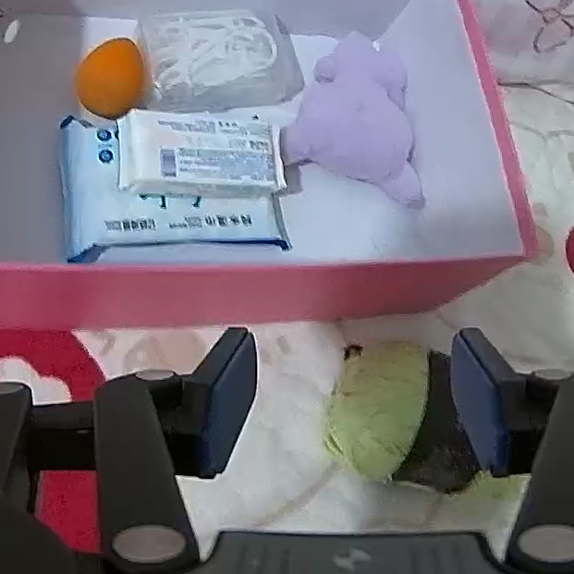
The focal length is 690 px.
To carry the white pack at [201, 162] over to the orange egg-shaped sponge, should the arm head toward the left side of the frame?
yes
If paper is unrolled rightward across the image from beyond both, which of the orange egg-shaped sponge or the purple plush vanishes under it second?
the purple plush
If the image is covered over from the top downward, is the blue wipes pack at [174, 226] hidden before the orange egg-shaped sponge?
no
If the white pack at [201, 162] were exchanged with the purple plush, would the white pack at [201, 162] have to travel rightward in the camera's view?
yes
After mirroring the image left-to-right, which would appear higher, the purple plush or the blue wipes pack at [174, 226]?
the purple plush
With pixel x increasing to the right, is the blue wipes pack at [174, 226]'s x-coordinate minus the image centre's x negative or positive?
negative
